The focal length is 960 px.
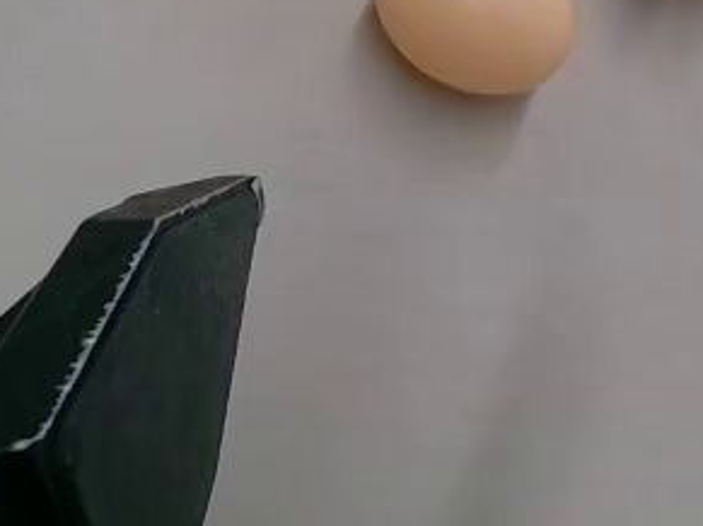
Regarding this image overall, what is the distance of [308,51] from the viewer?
8.40 inches

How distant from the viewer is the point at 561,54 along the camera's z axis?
21.1 cm

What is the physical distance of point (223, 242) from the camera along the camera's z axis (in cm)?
9.4

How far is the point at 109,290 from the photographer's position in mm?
71

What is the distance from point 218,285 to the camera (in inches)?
3.67

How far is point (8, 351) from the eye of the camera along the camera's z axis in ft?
0.22

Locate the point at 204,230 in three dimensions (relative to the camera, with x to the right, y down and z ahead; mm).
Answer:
(-13, -3, 88)

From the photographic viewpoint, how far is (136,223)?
0.255 ft

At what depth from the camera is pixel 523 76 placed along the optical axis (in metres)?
0.21

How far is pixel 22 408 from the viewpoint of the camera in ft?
0.21
